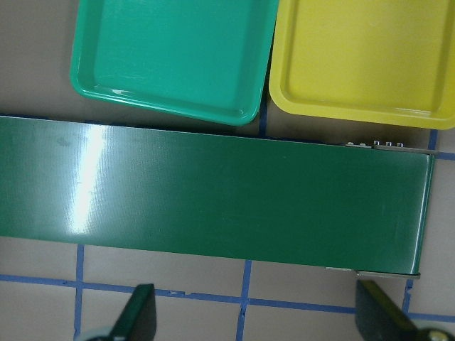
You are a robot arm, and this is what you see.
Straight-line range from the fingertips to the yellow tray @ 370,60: 15.4 inches.
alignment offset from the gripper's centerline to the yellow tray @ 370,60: Right: 7.0 inches, up: 6.8 inches.
